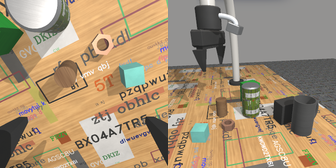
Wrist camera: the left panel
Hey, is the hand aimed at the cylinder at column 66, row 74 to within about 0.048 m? Yes
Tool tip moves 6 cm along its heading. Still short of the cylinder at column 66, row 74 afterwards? Yes
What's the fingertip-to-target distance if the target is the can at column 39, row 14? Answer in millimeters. roughly 129 mm
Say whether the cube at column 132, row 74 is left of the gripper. No
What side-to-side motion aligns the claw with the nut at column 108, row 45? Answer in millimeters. It's 45 mm to the right.
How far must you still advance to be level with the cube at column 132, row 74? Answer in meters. About 0.157 m, forward only.
